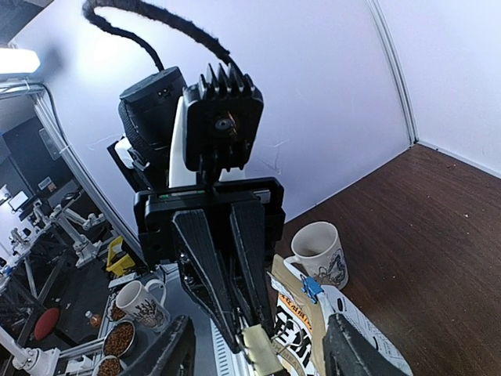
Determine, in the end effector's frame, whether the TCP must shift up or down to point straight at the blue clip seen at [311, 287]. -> Shift down.
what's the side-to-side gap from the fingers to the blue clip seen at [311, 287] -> It's 2.1 inches to the right.
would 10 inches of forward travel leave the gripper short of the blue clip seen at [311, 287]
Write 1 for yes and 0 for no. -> 0
